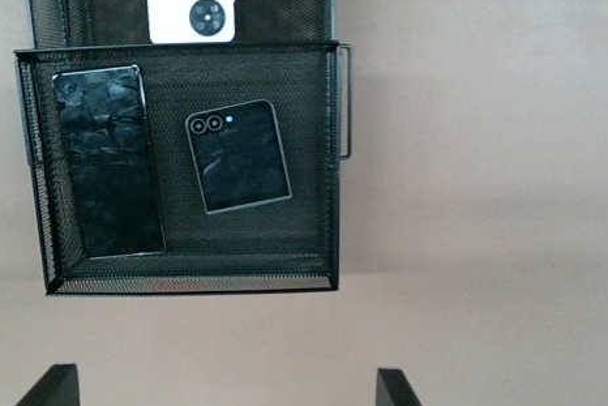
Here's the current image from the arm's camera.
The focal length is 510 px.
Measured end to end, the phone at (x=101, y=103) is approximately 16.9 cm.
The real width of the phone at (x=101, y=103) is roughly 7.4 cm.
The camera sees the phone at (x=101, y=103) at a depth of 42.3 cm.
